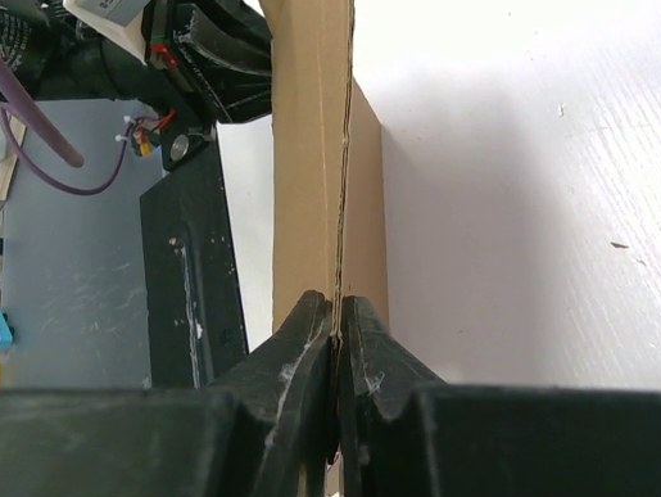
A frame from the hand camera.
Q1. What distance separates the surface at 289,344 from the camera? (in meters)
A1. 0.099

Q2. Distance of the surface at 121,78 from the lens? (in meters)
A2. 0.304

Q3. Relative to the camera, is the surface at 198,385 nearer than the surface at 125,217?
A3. Yes

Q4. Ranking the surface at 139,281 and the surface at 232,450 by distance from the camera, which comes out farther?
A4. surface at 139,281

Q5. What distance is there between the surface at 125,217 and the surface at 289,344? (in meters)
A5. 0.567

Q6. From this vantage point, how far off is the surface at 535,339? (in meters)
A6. 0.297

